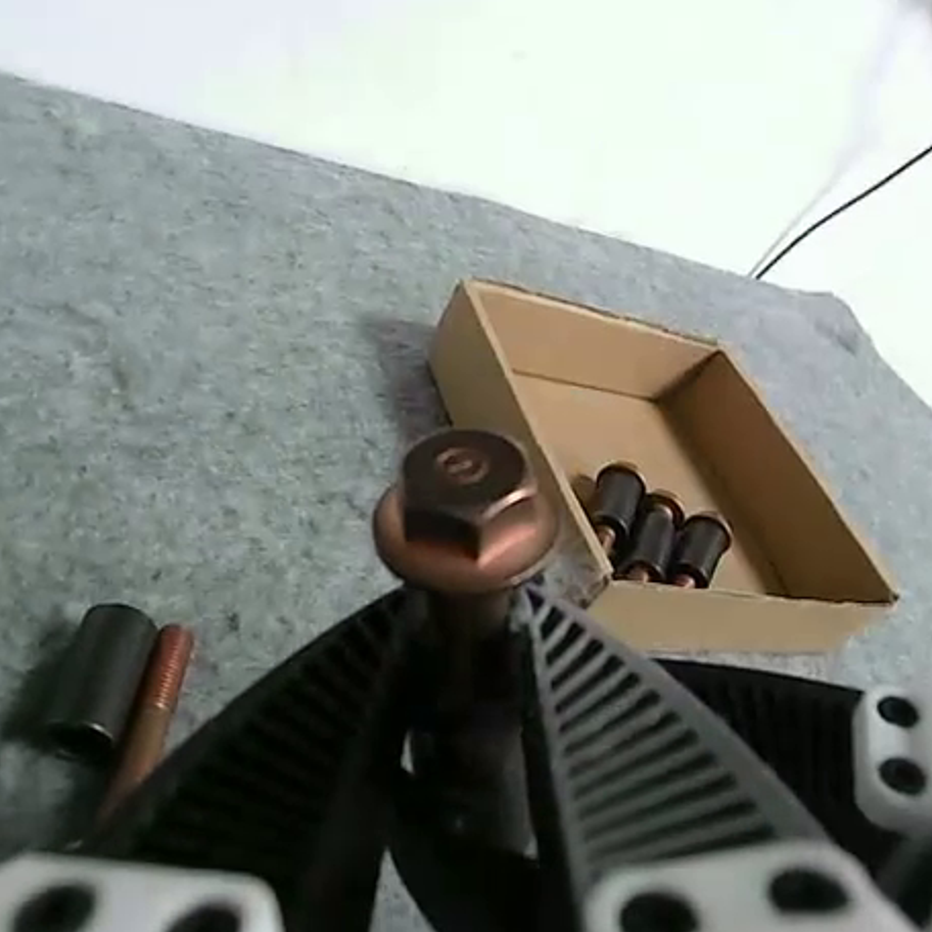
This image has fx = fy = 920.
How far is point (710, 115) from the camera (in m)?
0.579
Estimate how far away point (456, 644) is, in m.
0.112
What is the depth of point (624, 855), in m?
0.076
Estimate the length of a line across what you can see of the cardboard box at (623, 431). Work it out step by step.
Actual size ≈ 17.8 cm
Endpoints: (521, 290), (781, 650)
Apparent size = √((781 - 521)² + (650 - 290)²) = 444 px
